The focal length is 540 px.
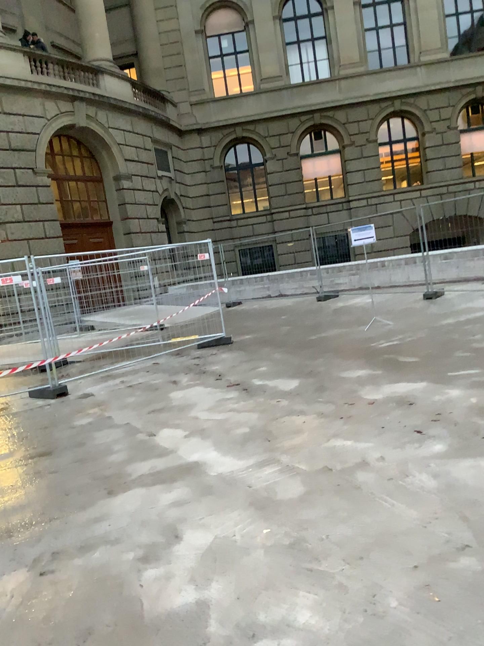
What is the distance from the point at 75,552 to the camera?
9.52 feet

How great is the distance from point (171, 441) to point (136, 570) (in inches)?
78.3

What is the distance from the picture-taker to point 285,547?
263 centimetres

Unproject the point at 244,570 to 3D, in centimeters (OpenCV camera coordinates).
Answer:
(2, 118, 248)

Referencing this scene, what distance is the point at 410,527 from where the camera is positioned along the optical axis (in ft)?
8.61

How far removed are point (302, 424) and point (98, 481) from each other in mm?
1708

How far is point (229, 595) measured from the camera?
2305 millimetres

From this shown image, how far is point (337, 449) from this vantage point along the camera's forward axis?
3.83m

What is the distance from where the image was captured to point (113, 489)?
12.1ft

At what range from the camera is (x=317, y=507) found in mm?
2996

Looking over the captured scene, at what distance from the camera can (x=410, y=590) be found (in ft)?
7.04

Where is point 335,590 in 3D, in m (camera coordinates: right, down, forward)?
(0.39, 1.14, 2.22)

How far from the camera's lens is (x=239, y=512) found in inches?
121

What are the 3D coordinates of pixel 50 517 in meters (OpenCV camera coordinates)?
(-1.22, 1.29, 3.42)
